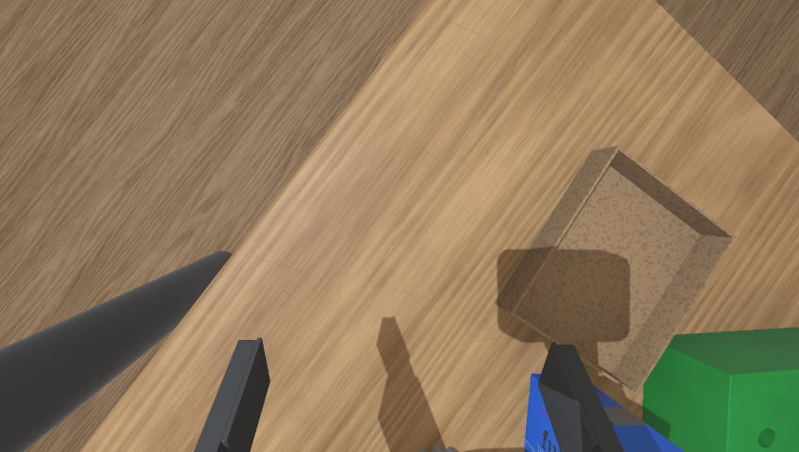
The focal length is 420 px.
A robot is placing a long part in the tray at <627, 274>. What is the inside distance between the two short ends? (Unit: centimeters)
11.0
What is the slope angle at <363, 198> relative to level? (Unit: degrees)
0
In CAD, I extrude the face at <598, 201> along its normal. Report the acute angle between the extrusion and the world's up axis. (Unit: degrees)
0
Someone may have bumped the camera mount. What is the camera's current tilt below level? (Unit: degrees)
81
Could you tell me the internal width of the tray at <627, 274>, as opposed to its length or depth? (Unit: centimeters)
9.3
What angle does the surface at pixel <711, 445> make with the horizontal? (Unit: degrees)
90
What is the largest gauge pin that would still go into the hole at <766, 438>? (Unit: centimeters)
1.1
